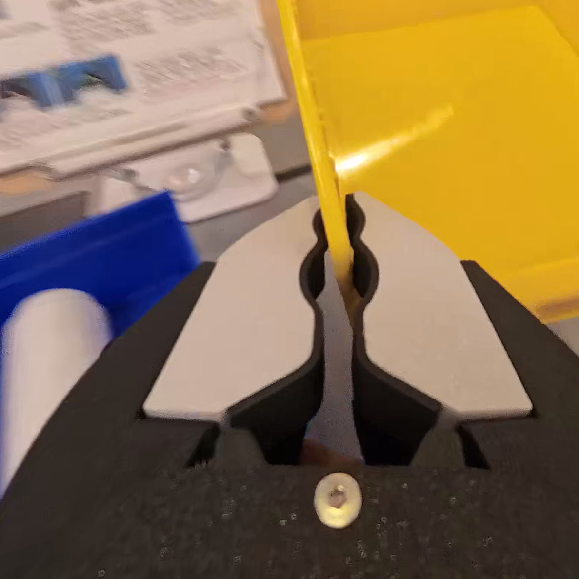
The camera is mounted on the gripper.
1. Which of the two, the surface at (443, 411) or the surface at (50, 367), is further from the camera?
The more distant is the surface at (50, 367).
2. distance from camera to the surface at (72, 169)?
Depth: 38.1 cm.
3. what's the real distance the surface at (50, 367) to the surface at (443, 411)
Estimated: 33.7 cm.
